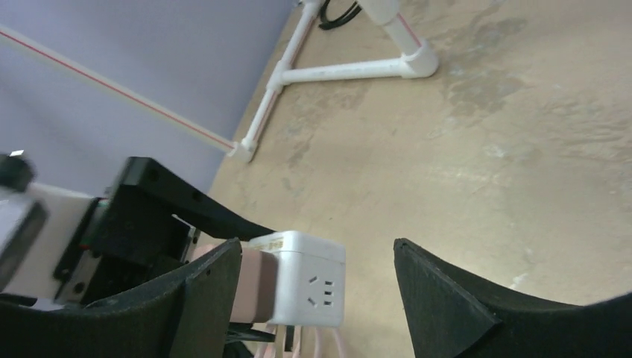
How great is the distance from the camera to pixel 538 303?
0.233ft

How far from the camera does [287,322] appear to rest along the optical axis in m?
0.191

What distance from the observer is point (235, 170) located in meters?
0.720

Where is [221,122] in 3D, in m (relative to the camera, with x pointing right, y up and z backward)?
(-0.246, 0.149, -0.794)

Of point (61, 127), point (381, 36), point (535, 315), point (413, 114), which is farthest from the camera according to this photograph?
point (61, 127)

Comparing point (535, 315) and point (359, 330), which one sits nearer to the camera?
point (535, 315)

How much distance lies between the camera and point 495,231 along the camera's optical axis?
0.310 meters

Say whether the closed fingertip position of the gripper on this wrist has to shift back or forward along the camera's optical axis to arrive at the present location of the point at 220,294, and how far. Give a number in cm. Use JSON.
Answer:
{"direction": "back", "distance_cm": 3.4}

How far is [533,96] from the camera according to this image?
0.332 meters

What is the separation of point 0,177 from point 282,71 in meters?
0.597

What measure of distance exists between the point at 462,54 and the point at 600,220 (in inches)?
9.95

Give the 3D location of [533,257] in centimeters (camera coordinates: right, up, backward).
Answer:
(18.6, -6.5, -28.0)

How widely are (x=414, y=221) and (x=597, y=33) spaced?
0.257 meters

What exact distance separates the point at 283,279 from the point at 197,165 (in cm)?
64.7

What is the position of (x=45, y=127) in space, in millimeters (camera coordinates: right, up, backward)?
(-512, 103, -592)

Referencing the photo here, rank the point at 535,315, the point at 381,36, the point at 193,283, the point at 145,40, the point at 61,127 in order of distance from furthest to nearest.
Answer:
the point at 145,40, the point at 61,127, the point at 381,36, the point at 193,283, the point at 535,315

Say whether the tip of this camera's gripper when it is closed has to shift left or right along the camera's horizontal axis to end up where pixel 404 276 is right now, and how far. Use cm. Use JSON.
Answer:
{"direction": "right", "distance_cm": 3.5}

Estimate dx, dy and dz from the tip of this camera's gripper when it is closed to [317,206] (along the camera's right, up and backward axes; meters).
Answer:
(-0.006, -0.008, -0.347)

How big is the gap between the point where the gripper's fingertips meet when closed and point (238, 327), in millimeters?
104

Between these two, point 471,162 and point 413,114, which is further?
point 413,114

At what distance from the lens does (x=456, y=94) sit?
15.63 inches

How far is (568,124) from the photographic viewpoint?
300 millimetres

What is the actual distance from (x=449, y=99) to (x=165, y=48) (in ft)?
1.989

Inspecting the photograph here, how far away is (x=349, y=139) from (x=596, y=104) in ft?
0.971

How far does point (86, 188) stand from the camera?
64.4 cm

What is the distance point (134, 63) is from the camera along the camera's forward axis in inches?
26.04

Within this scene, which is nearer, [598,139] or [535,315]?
[535,315]
